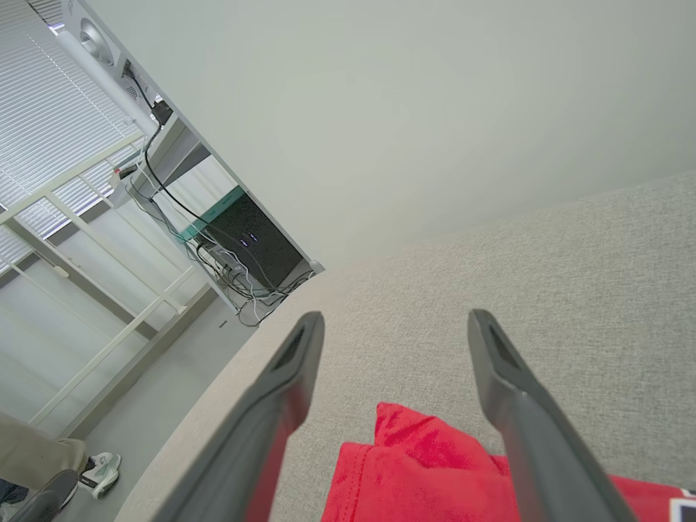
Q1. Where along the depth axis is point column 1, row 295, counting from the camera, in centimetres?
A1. 197.4

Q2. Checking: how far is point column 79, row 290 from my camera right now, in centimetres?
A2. 213.8

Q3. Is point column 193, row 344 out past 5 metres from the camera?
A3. no

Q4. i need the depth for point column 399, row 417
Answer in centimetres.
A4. 18.7

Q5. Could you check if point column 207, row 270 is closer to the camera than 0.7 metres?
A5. no

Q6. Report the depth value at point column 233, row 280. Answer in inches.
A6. 69.2

